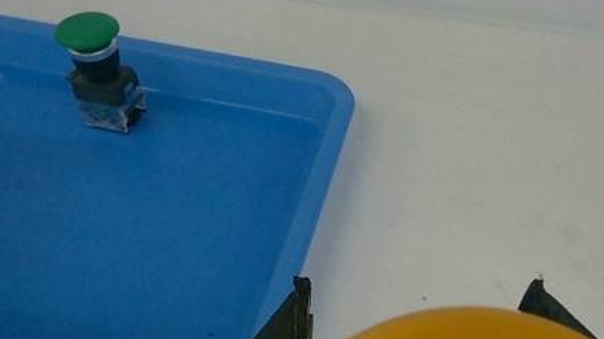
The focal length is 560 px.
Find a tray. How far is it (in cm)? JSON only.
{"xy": [91, 266], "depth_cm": 31.5}
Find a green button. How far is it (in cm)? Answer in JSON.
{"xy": [88, 31], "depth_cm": 34.1}
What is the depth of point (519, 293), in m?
0.327
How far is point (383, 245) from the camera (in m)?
0.343
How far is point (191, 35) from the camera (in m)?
0.484
